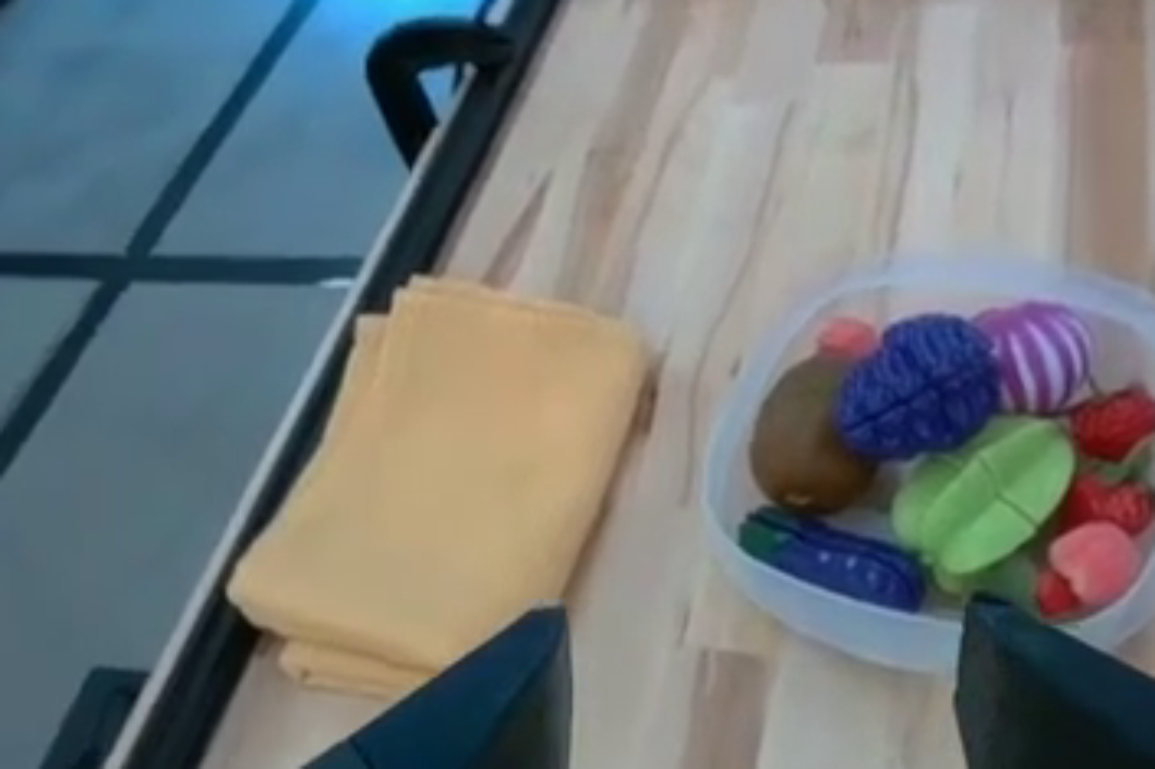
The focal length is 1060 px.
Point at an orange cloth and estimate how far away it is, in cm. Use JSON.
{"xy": [426, 535], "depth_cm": 43.4}
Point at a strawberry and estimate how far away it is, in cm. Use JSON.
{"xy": [1117, 420], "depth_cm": 38.7}
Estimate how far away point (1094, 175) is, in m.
0.51
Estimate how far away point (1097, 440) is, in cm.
39.0
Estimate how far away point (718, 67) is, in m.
0.63
